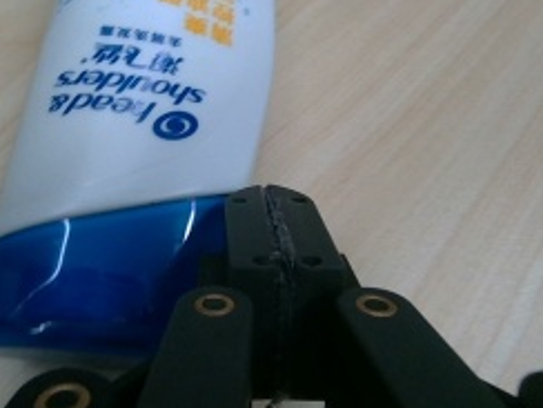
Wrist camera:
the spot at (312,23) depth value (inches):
6.6
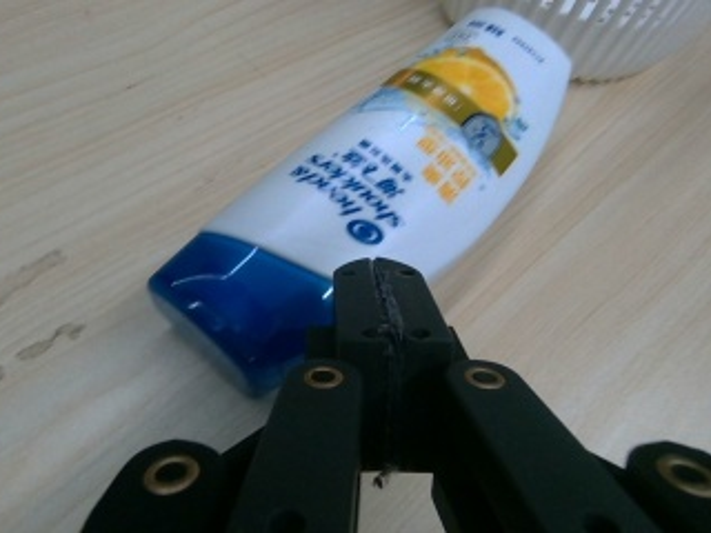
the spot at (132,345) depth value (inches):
5.5
